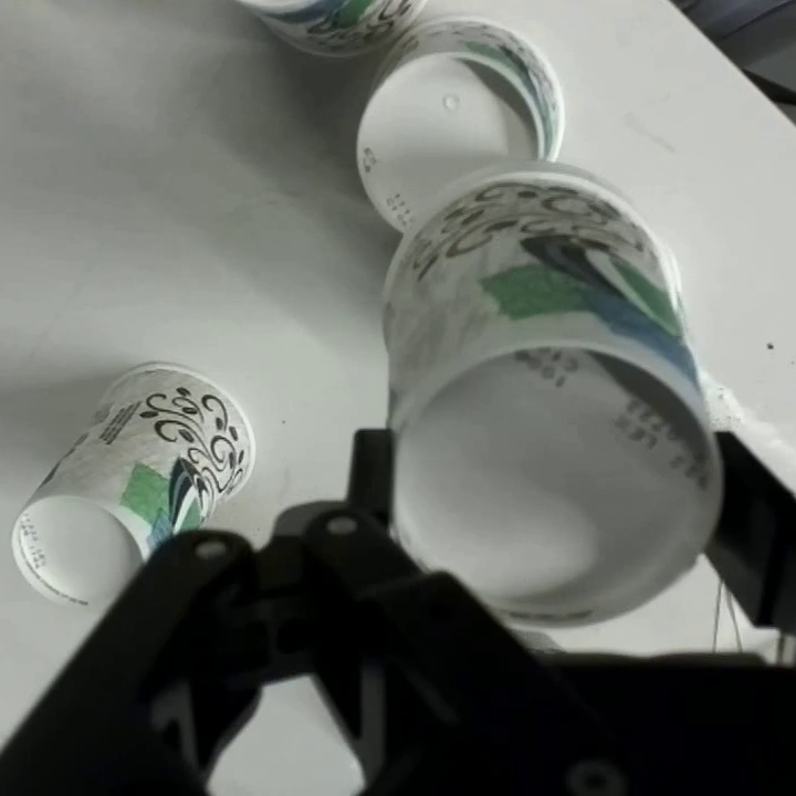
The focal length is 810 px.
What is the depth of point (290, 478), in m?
0.445
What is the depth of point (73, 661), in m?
0.095
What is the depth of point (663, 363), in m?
0.160
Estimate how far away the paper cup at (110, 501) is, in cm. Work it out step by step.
Real size: about 12.9 cm
Edges: (30, 582), (222, 390)
Size in the image = sqrt((222 - 30)^2 + (582 - 390)^2) = 272 px
Distance from the camera = focal length * real size / size in the image = 810 * 12.9 / 272 = 38.4 cm
